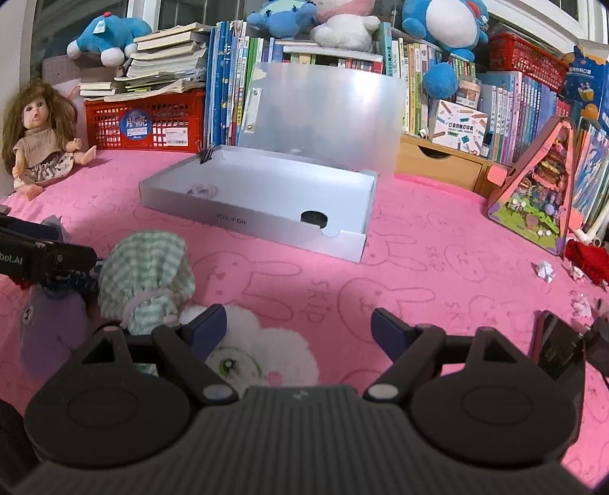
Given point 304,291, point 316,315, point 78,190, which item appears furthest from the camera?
point 78,190

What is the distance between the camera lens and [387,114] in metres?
0.49

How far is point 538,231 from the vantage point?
39.2 centimetres

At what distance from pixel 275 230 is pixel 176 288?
0.15 meters

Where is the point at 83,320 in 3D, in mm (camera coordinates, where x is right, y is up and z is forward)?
(-163, -58, 159)

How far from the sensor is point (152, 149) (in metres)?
0.59

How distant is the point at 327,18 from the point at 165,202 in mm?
555

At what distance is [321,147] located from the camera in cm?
53.4

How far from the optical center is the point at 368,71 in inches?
19.51

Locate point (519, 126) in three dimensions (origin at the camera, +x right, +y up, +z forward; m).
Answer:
(0.503, 0.267, 0.470)

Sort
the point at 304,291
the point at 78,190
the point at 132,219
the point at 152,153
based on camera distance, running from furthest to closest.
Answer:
1. the point at 152,153
2. the point at 78,190
3. the point at 132,219
4. the point at 304,291

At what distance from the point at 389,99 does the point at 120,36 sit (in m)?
0.64

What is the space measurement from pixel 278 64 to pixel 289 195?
312mm

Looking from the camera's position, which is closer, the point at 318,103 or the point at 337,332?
the point at 337,332

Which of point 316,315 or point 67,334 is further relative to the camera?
point 316,315

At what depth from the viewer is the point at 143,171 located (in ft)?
1.53

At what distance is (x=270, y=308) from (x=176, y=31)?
0.58 m

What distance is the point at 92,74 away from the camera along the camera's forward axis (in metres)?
0.48

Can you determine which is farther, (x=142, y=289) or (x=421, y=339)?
(x=142, y=289)

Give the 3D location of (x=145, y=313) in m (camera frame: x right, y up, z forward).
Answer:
(-0.093, -0.042, 0.147)

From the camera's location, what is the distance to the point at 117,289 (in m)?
0.16

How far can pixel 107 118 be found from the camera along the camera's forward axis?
0.56m

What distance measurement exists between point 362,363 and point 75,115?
28.54 inches
